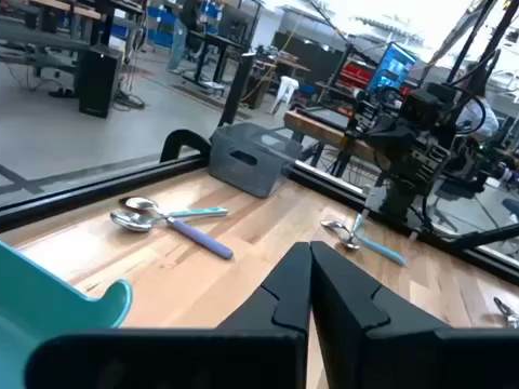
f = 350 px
so is the teal bin near <4, 306> left of the tool tip or what
[A] Yes [B] No
Answer: [A] Yes
vertical distance from gripper axis to the teal bin near <4, 306> (end-effector frame)?
[A] down by 10 centimeters [B] up by 10 centimeters
Answer: [A] down by 10 centimeters
